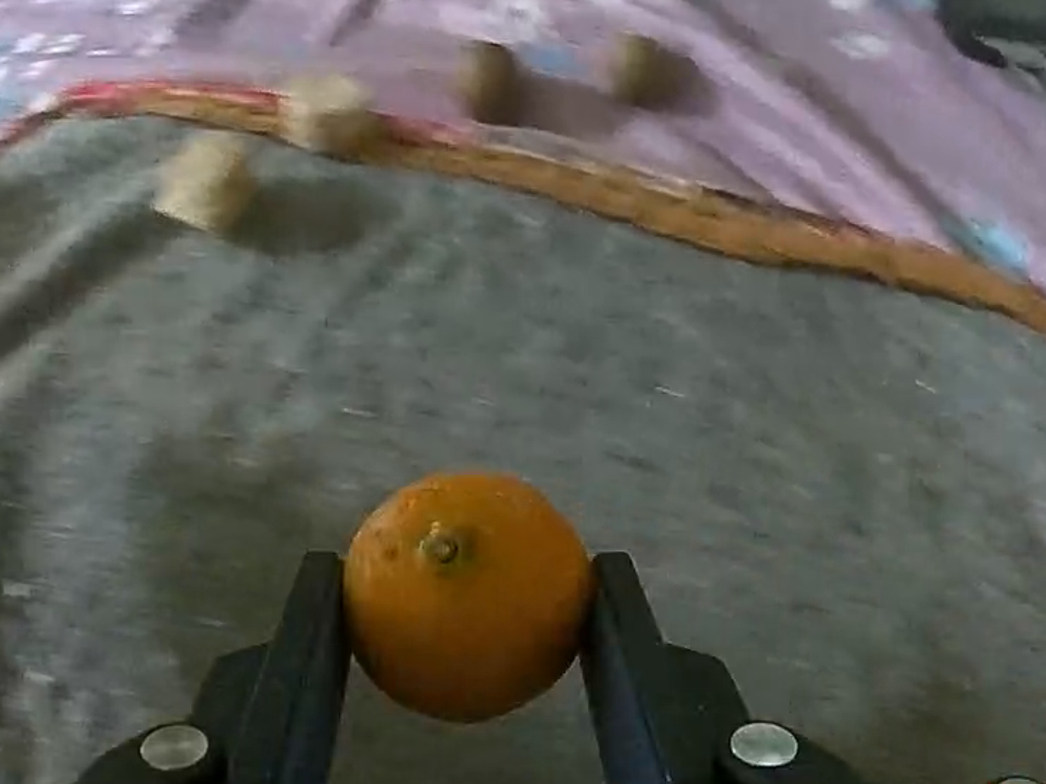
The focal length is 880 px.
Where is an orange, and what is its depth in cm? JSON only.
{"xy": [468, 583], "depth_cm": 10.4}
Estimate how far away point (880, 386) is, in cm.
18.6
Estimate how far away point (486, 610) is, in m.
0.103
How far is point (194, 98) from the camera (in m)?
0.300
